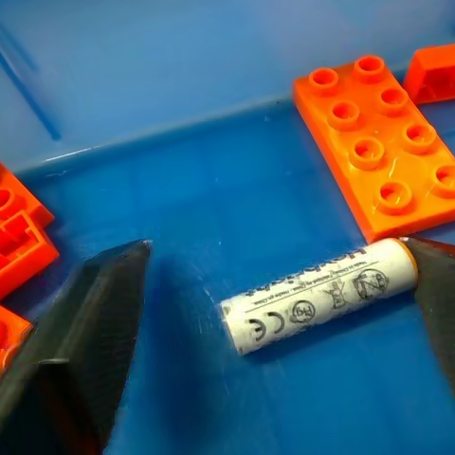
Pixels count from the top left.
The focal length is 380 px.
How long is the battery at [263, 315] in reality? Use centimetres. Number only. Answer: 4.8
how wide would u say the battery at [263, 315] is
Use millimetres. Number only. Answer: 14
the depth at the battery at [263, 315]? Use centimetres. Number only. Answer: 8.9
